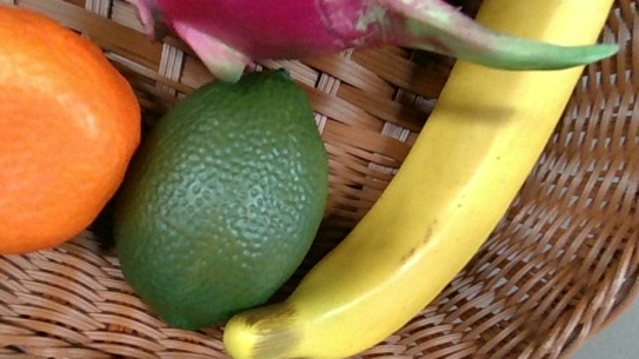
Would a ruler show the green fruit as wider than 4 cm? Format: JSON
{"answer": true}
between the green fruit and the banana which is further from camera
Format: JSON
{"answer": "banana"}
